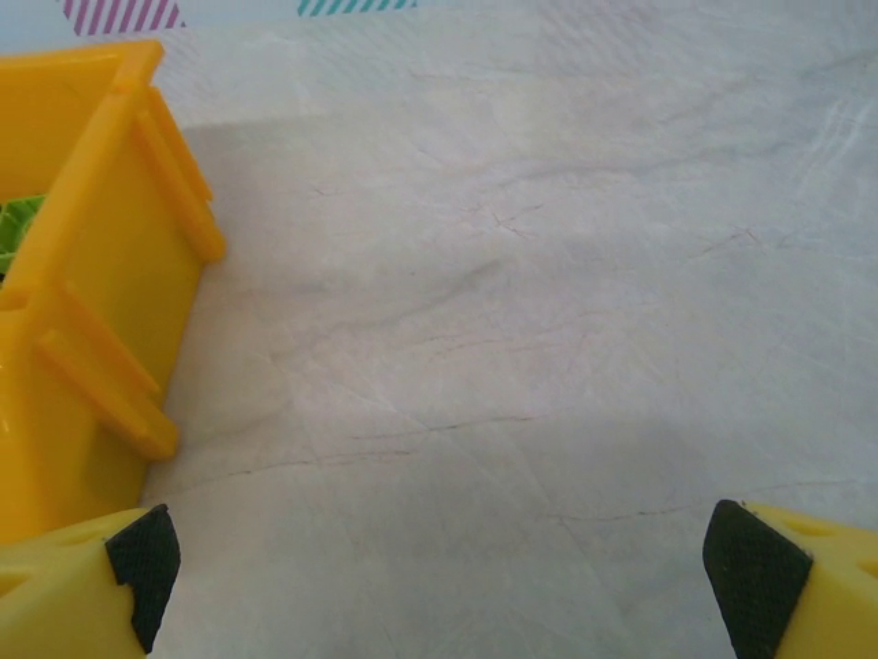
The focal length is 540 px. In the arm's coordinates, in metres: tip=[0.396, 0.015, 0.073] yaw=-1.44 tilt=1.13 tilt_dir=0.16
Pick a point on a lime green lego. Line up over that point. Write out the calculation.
Lime green lego: at (22, 212)
Going straight down, the gripper lands at: (457, 613)
Error right in the picture ≈ -0.171 m
Error up in the picture ≈ 0.142 m
Picture right, in the arm's axes = (cos(yaw), sin(yaw)) = (cos(-1.44), sin(-1.44)) = (0.130, -0.991)
Picture up, in the arm's axes = (-sin(yaw), cos(yaw)) = (0.991, 0.130)
Move = error right × picture right + error up × picture up = -0.171 × (0.130, -0.991) + 0.142 × (0.991, 0.130) = (0.118, 0.188) m
Target = tip + move = (0.396, 0.015) + (0.118, 0.188) = (0.514, 0.203) m
Length of the move = √(0.118² + 0.188²) = 0.222 m
Lined up before moving (within 0.02 m)? 0.222 ≥ 0.02, so no
